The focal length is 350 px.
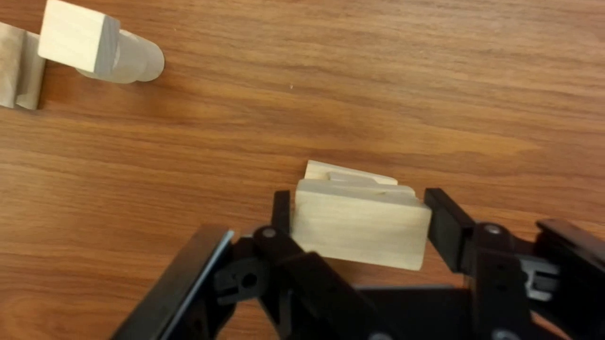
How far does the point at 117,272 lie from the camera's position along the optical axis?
276 mm

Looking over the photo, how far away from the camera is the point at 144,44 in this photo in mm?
225

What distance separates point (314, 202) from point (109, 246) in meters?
0.201

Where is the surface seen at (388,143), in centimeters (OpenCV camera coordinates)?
(6.1, -2.0, 24.7)

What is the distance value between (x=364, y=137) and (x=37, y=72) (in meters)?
0.242

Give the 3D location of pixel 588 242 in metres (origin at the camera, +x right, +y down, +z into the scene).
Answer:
(0.093, 0.023, 0.113)

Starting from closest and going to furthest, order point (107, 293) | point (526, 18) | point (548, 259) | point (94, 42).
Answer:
point (548, 259) → point (94, 42) → point (526, 18) → point (107, 293)

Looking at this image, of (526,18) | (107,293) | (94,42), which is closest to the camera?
(94,42)

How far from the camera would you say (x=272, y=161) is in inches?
10.04

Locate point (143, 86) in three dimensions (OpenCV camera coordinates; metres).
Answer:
(-0.117, -0.062, 0.255)

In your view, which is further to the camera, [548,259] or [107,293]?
[107,293]

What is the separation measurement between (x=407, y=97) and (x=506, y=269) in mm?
169

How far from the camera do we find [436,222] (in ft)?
0.505

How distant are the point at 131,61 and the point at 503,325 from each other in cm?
22.3

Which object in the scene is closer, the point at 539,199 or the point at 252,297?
the point at 252,297

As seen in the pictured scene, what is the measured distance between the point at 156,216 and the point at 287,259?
0.200 m

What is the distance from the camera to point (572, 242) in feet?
0.365

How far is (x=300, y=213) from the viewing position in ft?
0.521

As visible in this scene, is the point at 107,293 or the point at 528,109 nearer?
the point at 528,109

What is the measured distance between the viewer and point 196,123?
256 millimetres

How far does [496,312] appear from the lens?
7.5cm

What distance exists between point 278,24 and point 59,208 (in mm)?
220

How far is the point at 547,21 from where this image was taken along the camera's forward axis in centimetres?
22.8
